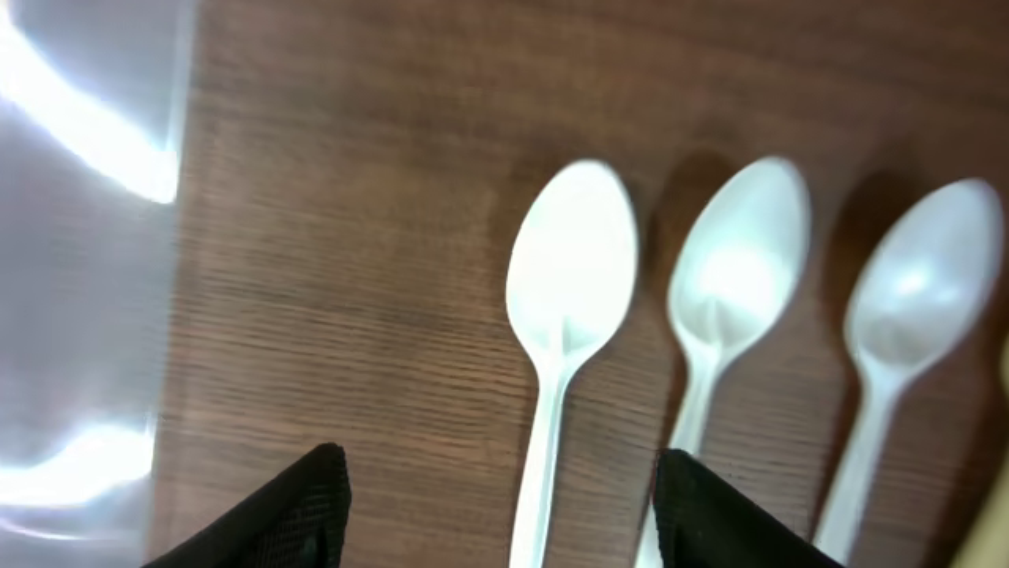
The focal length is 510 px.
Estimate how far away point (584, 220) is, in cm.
15.5
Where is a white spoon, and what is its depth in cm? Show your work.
Position in the image: (741, 262)
Endpoints: (673, 276), (772, 326)
Span in the image = sqrt((772 - 673)**2 + (326 - 276)**2) = 111 px
Real span ~ 3.6 cm
Distance from the camera = focal length * real span / span in the image = 510 * 3.6 / 111 = 16.5 cm
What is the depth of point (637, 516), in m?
0.182
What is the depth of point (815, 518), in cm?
18.3
